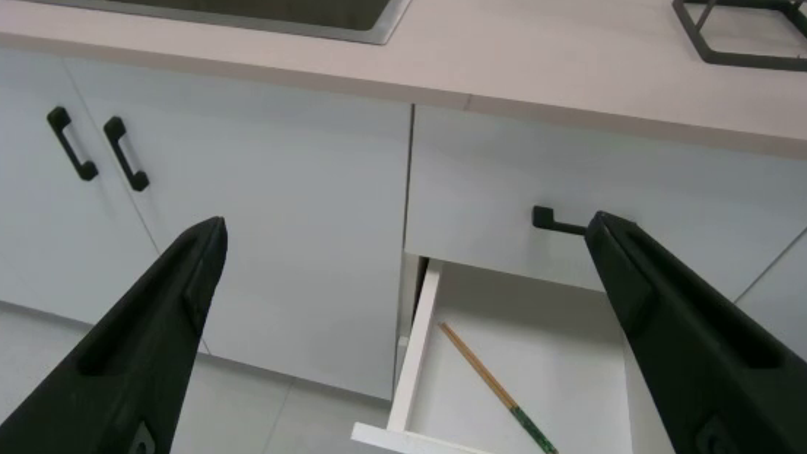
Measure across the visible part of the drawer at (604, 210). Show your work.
Actual span ≈ 36.8 cm
Endpoints: (410, 183), (794, 238)
Span in pixels = √((794 − 410)² + (238 − 183)²) = 388 px
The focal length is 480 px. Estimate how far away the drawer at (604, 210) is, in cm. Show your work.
Depth = focal length × actual span / span in pixels = 480 × 36.8 / 388 = 45.5 cm
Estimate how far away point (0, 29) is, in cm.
50.1
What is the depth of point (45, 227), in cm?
79.1
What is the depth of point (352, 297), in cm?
67.3
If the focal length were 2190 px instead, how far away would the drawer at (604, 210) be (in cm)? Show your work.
Depth = focal length × actual span / span in pixels = 2190 × 36.8 / 388 = 207.7 cm
